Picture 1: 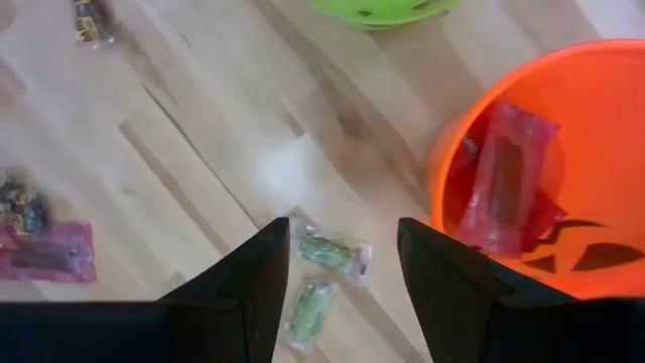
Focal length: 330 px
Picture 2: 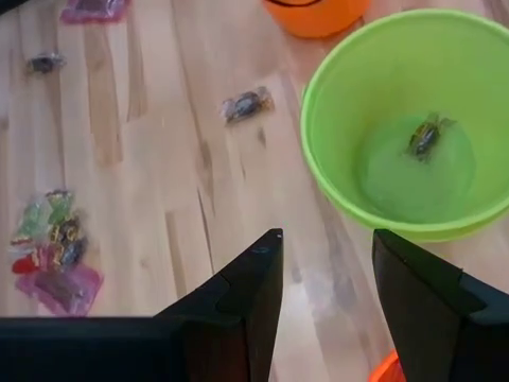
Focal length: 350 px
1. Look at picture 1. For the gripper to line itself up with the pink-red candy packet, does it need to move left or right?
right
